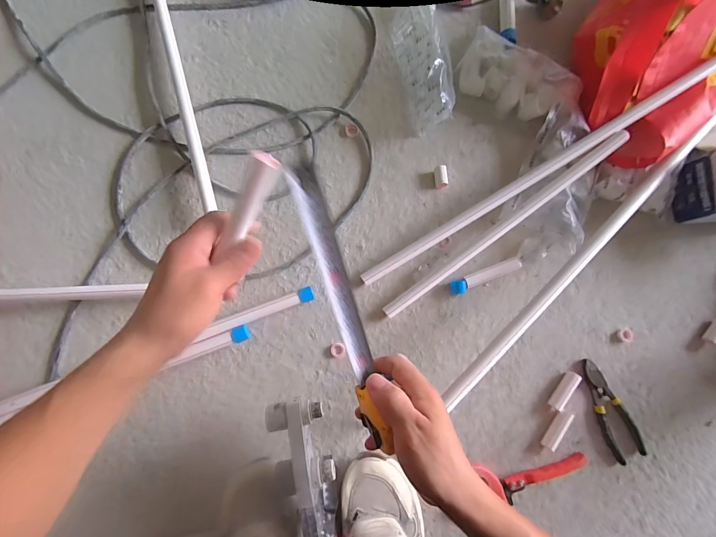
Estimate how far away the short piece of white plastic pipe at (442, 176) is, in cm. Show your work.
Opposite edges: (439, 165), (442, 188)
Actual span across the view ≈ 3.9 cm
Span in the image = √((442 - 439)² + (188 - 165)²) = 23 px
Focal length ≈ 350 px
Depth = focal length × actual span / span in the image = 350 × 3.9 / 23 = 59.3 cm
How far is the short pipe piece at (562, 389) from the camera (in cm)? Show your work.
Opposite edges: (575, 372), (552, 409)
Actual span across the view ≈ 6.6 cm
Span in the image = √((575 - 552)² + (409 - 372)²) = 44 px
Depth = focal length × actual span / span in the image = 350 × 6.6 / 44 = 52.5 cm
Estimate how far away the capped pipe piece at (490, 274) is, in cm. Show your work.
Opposite edges: (449, 290), (521, 262)
Actual span across the view ≈ 12.4 cm
Span in the image = √((521 - 449)² + (290 - 262)²) = 77 px
Depth = focal length × actual span / span in the image = 350 × 12.4 / 77 = 56.4 cm
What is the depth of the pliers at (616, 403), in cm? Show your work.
Opposite edges: (582, 360), (646, 455)
Actual span across the view ≈ 17.7 cm
Span in the image = √((646 - 582)² + (455 - 360)²) = 115 px
Depth = focal length × actual span / span in the image = 350 × 17.7 / 115 = 53.9 cm
